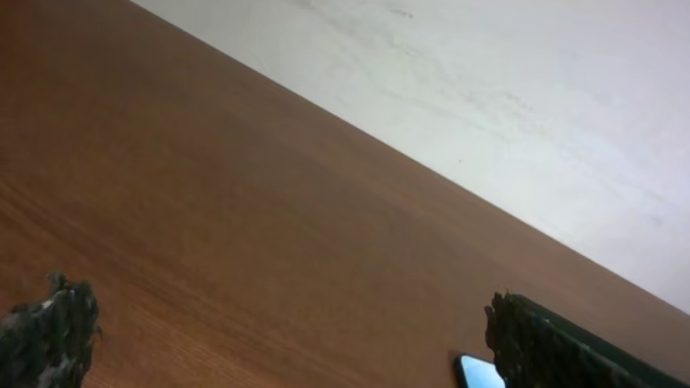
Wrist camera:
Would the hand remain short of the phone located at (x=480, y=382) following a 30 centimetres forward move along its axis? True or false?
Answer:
False
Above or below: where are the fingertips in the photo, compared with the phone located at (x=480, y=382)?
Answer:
Above
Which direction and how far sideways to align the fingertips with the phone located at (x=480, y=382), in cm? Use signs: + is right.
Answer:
+14.1
